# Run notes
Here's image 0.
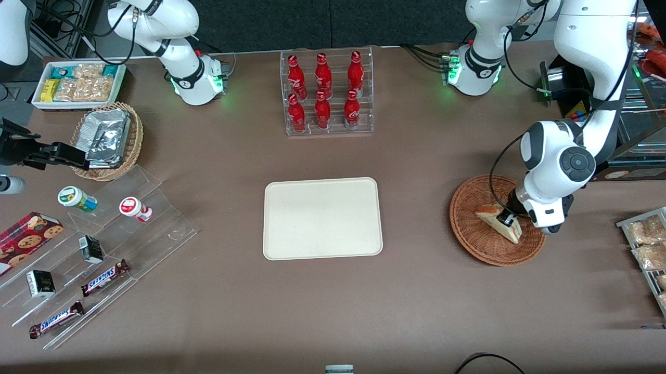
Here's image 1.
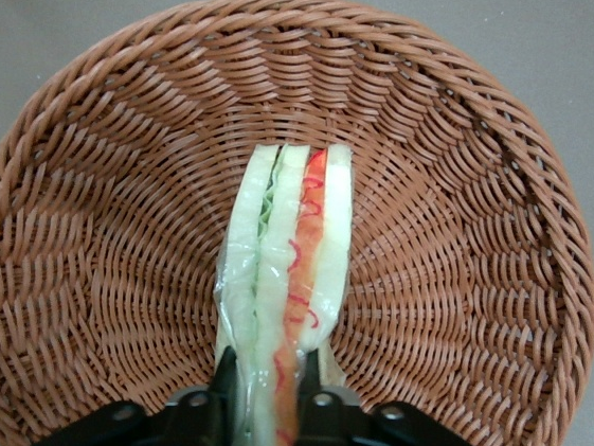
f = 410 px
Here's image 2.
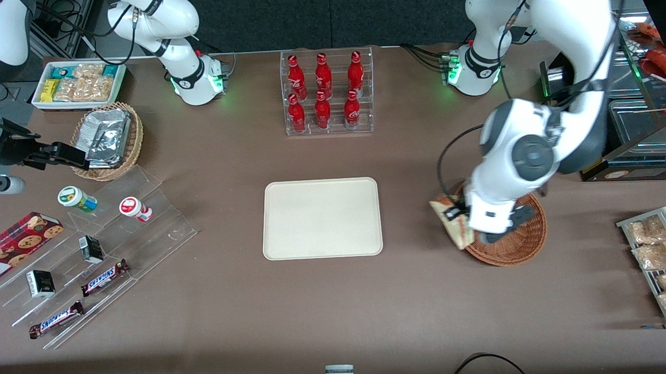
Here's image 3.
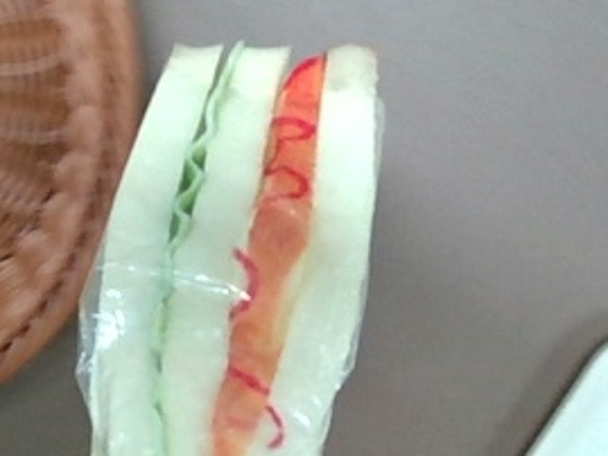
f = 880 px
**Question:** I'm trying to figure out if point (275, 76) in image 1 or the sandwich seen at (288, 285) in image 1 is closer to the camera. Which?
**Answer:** sandwich seen at (288, 285) in image 1

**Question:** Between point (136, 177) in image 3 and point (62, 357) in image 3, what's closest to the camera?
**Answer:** point (136, 177) in image 3

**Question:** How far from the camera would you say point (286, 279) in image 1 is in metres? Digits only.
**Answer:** 0.155

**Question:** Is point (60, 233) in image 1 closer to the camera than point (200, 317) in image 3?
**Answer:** nope

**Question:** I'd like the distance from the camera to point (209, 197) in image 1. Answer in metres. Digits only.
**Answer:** 0.224

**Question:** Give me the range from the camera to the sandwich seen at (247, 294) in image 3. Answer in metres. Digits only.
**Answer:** 0.150

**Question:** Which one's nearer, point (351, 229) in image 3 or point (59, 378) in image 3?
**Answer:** point (351, 229) in image 3

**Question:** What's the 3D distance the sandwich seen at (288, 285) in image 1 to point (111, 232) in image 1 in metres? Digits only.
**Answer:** 0.127

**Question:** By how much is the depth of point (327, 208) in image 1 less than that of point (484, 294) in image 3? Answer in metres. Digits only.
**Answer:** 0.228

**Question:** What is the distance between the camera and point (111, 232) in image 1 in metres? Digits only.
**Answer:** 0.229

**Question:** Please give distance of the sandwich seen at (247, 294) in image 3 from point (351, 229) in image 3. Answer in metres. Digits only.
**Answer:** 0.025

